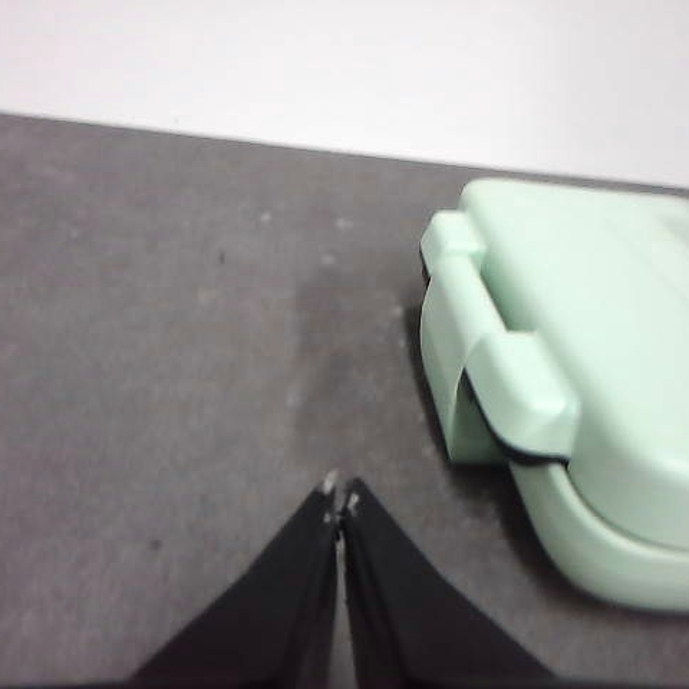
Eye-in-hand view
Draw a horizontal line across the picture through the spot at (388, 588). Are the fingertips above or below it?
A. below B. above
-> B.
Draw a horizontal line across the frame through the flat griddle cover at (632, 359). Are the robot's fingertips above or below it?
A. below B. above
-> A.
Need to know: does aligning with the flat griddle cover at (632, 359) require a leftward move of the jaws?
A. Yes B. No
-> B.
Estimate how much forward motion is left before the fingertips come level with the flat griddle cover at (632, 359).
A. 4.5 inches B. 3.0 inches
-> A.
